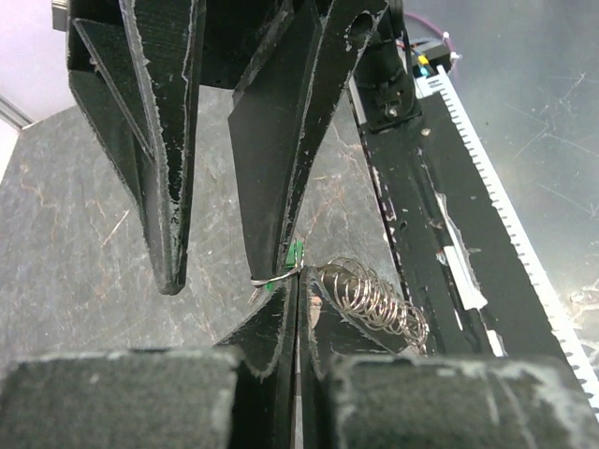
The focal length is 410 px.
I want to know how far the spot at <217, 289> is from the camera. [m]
0.50 m
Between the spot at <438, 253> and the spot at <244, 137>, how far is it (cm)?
33 cm
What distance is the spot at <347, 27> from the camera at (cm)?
11 cm
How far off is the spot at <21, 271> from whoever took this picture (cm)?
65 cm
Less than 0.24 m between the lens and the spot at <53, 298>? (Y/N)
N
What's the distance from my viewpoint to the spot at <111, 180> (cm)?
68 cm
